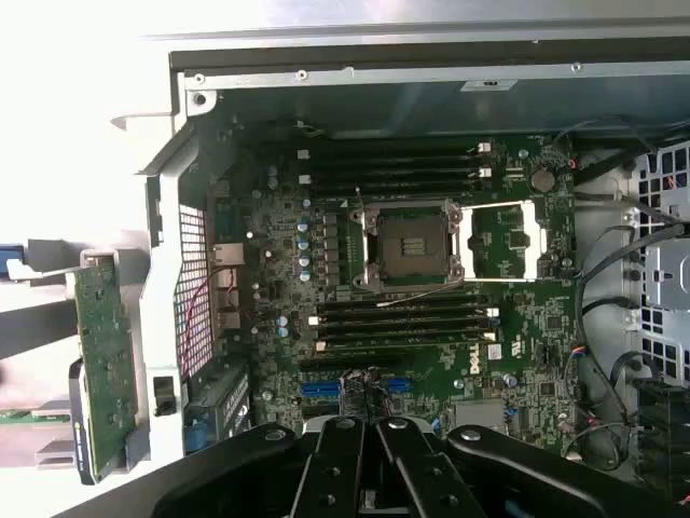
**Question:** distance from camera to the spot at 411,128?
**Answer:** About 33.5 cm

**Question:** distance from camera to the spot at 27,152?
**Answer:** About 36.7 cm

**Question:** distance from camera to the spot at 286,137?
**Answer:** About 33.6 cm

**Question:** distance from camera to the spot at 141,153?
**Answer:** About 20.9 cm

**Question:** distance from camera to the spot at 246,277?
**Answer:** About 35.3 cm

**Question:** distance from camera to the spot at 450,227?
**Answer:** About 35.7 cm

